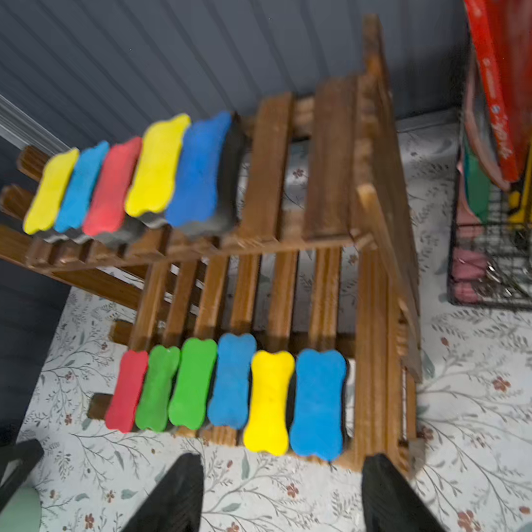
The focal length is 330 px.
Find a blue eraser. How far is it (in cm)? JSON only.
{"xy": [321, 367], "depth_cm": 24.8}
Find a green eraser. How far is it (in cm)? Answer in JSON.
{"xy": [198, 355], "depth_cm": 29.8}
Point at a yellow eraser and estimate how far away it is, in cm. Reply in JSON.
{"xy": [149, 197], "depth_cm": 20.1}
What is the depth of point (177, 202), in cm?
18.8
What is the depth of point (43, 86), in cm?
56.8
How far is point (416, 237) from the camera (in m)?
0.434
